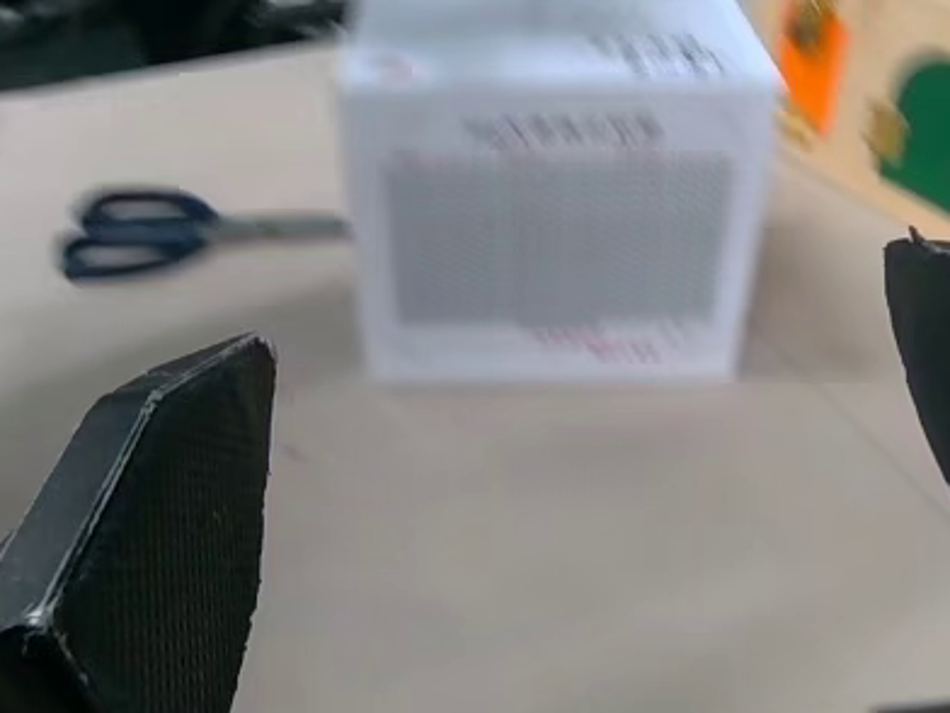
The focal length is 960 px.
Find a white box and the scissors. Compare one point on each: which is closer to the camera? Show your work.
White box: at (563, 127), depth ≈ 35.0 cm
Scissors: at (136, 231), depth ≈ 49.3 cm
Comparison: 35.0 < 49.3
Closer to the camera: white box
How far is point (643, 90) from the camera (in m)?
0.342
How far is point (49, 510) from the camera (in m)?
0.067
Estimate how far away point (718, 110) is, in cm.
34.4
